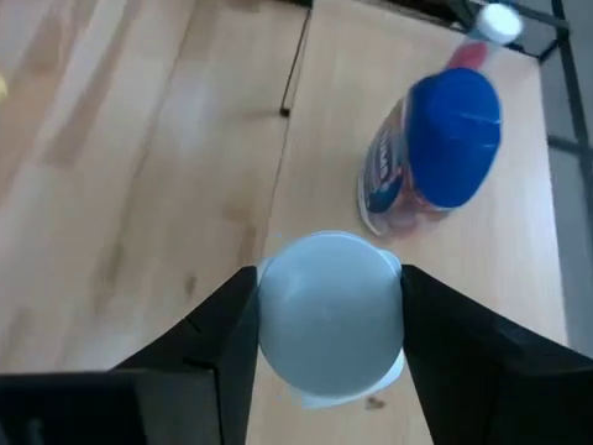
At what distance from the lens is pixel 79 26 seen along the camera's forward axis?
1.398 ft

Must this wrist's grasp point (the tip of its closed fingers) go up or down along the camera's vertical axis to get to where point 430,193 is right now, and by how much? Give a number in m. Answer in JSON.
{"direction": "up", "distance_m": 0.031}

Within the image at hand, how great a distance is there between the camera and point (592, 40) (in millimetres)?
2028

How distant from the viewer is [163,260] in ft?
1.169

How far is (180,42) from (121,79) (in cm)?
8.1

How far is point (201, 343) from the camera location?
6.6 cm

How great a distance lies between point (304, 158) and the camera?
0.833 ft

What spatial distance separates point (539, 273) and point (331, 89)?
184 millimetres

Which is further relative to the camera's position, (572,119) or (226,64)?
(572,119)

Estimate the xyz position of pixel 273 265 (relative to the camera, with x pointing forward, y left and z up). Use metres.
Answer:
(0.101, 0.006, -0.011)

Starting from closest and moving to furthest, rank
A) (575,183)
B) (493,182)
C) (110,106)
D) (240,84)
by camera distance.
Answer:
(493,182) → (110,106) → (240,84) → (575,183)

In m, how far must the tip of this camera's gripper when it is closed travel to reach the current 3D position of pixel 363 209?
0.133

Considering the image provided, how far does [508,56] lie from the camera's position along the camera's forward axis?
1.087 feet

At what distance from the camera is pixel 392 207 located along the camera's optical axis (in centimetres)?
20.6

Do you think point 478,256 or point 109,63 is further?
point 109,63

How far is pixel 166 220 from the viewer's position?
370mm

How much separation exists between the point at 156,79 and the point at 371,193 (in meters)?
0.304

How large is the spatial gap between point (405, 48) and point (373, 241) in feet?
0.539

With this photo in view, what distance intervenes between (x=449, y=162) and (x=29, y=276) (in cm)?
33.2

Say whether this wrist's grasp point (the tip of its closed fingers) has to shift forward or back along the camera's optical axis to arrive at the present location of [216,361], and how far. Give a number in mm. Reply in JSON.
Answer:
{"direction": "back", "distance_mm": 47}

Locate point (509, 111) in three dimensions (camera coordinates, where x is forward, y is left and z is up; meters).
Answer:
(0.308, -0.165, 0.086)

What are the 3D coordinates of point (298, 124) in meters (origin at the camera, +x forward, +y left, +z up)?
(0.263, -0.001, 0.064)

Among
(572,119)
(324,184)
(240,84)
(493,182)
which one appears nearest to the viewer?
(324,184)

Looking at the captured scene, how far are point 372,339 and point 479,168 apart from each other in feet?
0.362

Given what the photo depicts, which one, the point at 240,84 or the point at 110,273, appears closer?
the point at 110,273

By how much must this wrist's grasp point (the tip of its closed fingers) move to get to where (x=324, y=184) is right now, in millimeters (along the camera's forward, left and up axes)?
(141, -6, 41)

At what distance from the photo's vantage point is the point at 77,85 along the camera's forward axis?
40.0cm
